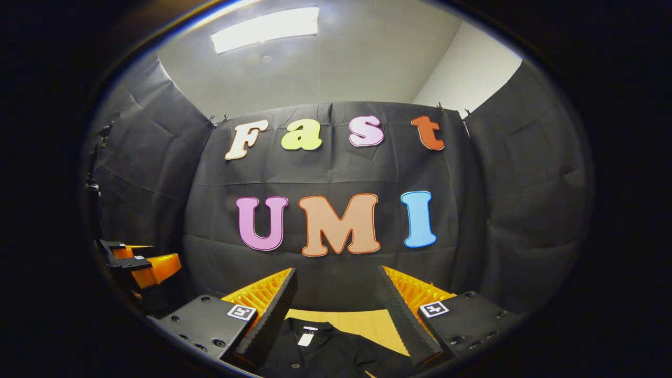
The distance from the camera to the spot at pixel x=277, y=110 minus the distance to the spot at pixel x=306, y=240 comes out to 7 inches.
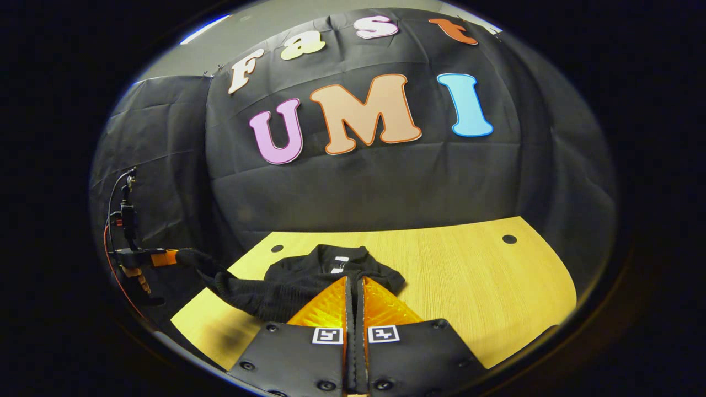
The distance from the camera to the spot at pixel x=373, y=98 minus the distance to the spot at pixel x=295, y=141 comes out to -7 inches.
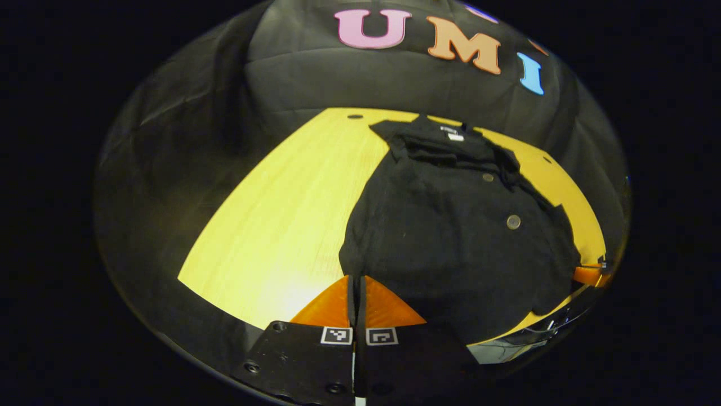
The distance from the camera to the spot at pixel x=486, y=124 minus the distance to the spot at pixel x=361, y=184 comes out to 11 inches.
